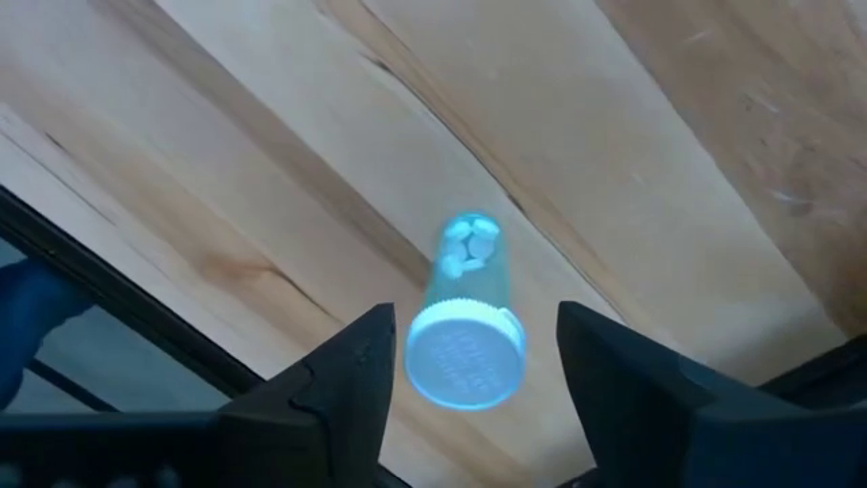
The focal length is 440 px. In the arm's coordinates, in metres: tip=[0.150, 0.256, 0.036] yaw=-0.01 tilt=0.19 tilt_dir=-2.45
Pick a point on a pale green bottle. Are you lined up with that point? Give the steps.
Pale green bottle: at (468, 319)
Spot straight below the gripper: (484, 318)
Offset right in the picture ~ -0.003 m
Offset up in the picture ~ 0.011 m
Picture right, in the arm's axes = (cos(yaw), sin(yaw)) = (cos(-0.01), sin(-0.01)) = (1.000, -0.010)
Picture up, in the arm's axes = (-sin(yaw), cos(yaw)) = (0.010, 1.000)
Move = offset right * picture right + offset up * picture up = -0.003 * (1.000, -0.010) + 0.011 * (0.010, 1.000) = (-0.003, 0.011) m
Goal = tip + move = (0.150, 0.256) + (-0.003, 0.011) = (0.147, 0.267) m
Length of the move = sqrt((-0.003)**2 + 0.011**2) = 0.011 m
Lined up (within 0.02 m)? 0.011 < 0.02, so yes
